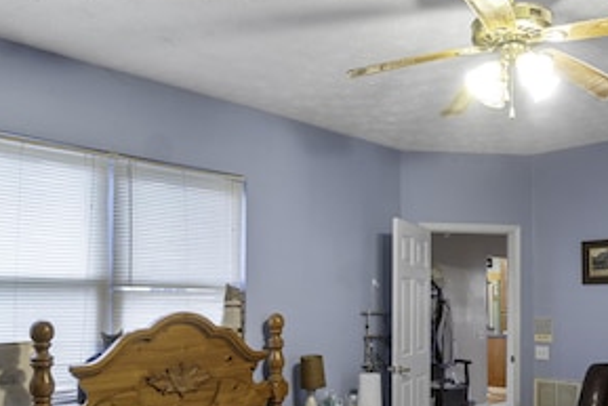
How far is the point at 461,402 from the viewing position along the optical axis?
6822 millimetres

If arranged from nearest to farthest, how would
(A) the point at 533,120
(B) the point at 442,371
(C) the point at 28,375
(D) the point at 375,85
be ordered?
(C) the point at 28,375 < (D) the point at 375,85 < (A) the point at 533,120 < (B) the point at 442,371

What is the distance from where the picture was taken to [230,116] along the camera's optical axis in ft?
13.3

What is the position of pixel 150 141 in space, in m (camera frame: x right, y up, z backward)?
(-0.87, 0.33, -3.65)

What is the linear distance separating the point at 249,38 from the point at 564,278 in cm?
352

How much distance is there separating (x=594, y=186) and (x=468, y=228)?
107 cm

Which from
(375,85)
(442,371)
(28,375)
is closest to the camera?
(28,375)

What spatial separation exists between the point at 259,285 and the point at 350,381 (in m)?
1.14

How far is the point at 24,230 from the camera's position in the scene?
3101 millimetres

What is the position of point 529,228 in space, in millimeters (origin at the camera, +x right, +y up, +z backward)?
(1995, -234, -5397)

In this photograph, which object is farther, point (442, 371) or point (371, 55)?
point (442, 371)

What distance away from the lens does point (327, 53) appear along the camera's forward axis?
10.7 ft

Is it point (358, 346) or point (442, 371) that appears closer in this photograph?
point (358, 346)

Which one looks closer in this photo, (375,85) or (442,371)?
(375,85)

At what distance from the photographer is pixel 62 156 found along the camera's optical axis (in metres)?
3.27

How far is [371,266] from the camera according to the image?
4.83 metres

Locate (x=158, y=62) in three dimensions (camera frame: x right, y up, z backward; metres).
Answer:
(-0.75, 0.72, -3.42)

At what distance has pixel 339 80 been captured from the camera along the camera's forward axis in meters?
3.64

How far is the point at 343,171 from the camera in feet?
15.5

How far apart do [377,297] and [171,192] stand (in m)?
1.97

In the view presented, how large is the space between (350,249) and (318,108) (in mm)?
1127

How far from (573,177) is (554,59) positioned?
3.05 metres

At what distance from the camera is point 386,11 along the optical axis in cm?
277
